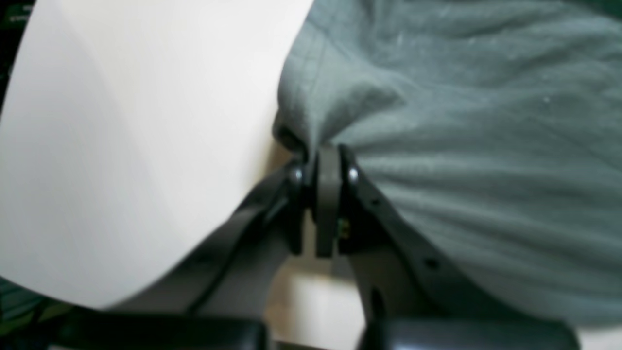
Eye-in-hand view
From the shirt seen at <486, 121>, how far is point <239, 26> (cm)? 16
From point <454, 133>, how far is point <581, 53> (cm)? 10
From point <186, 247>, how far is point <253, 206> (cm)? 10
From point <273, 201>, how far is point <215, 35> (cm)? 14
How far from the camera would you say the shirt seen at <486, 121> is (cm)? 16
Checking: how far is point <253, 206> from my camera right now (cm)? 8
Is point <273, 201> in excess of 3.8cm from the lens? Yep.
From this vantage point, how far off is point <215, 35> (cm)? 17
